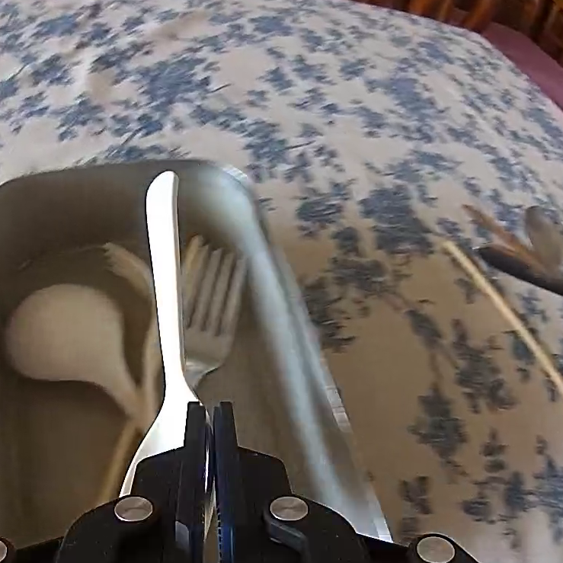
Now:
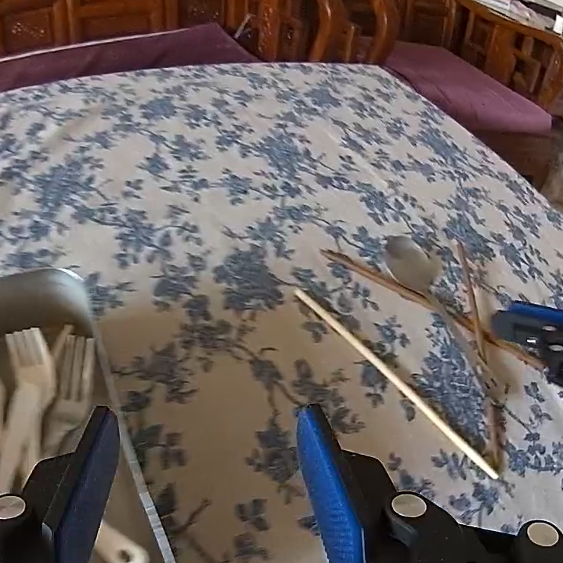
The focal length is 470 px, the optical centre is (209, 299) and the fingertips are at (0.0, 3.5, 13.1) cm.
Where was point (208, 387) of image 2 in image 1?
[366, 336]
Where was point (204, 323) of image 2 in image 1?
[356, 260]
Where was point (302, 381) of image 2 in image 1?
[459, 343]
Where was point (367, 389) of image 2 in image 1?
[517, 363]
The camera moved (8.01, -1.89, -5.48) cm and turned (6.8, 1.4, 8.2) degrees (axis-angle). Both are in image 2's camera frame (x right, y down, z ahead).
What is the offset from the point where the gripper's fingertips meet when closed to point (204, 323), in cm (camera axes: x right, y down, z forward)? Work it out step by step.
In image 1: (356, 260)
Lens distortion: small
Corrected for the turn = (356, 260) rotated by (-6.8, -1.4, -8.2) degrees = (340, 296)
Shift in x = 340 - 204 = 136 px
Pixels from centre = 340 - 209 = 131 px
Depth = (focal length * move right - pixels from centre * move ahead) / shift = (470 * 8.01 - 131 * (-5.48)) / 136 = (3764.7 - (-717.88)) / 136 = 4482.58 / 136 = 33.0 cm
Right of the camera = (x - centre x) * depth / focal length = (204 - 209) * 33.0 / 470 = -0.4 cm
Down from the camera = (y - centre y) * depth / focal length = (323 - 299) * 33.0 / 470 = 1.7 cm
Offset = (right, down, depth) - fingertips = (-0.4, 1.7, 33.0) - (0.0, 3.5, 13.1) = (-0.4, -1.8, 19.9) cm
Between the fingers? no
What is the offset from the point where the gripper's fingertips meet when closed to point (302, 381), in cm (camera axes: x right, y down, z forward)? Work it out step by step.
In image 1: (459, 343)
Lens distortion: too large to triangulate
Depth by eye ~ 29.2 cm
Right of the camera ~ 5.9 cm
Down from the camera ~ 5.2 cm
Offset = (right, down, depth) - fingertips = (5.9, 5.2, 29.2) - (0.0, 3.5, 13.1) = (5.9, 1.7, 16.1) cm
Between the fingers? no
